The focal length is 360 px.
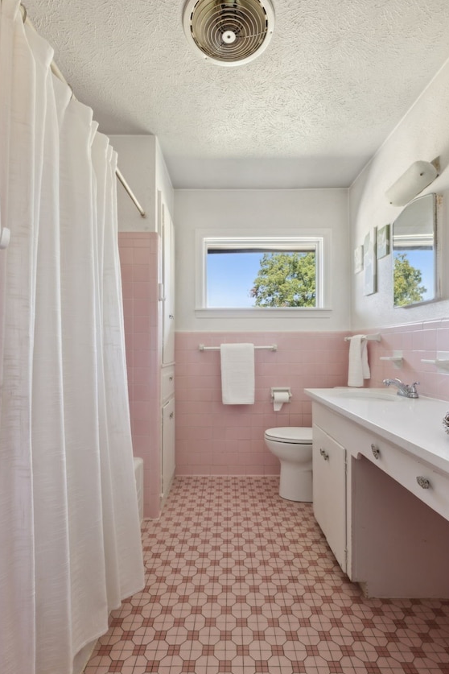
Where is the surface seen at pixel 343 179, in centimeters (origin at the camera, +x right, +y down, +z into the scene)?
(91, -120, 284)

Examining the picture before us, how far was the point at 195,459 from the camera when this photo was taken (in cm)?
286

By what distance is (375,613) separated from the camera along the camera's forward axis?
1350 millimetres

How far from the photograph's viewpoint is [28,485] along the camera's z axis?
839 mm

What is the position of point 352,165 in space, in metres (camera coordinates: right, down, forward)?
(0.91, -1.20, 2.61)

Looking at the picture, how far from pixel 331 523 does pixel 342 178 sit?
2.40m

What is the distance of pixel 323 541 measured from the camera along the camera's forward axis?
1873 millimetres

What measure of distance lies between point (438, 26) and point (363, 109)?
1.66 ft

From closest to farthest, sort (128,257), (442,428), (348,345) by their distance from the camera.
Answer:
1. (442,428)
2. (128,257)
3. (348,345)

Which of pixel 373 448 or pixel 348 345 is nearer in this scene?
pixel 373 448

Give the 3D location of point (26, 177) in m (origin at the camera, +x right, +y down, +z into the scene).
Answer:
(-0.47, -0.38, 0.89)

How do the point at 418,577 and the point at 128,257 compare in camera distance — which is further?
the point at 128,257

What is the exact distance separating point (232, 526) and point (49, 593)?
131cm

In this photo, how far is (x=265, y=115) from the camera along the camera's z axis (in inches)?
80.1

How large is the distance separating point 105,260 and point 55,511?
0.88 meters

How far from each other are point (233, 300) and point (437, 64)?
6.17ft

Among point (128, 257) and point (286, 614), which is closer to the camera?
point (286, 614)

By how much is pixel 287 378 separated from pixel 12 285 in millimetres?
2329

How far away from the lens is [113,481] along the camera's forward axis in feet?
4.28

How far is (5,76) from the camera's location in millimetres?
879

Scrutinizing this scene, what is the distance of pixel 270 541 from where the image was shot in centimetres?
188

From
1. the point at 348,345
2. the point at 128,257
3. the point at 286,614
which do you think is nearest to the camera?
the point at 286,614

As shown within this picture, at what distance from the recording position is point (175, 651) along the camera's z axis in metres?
1.17
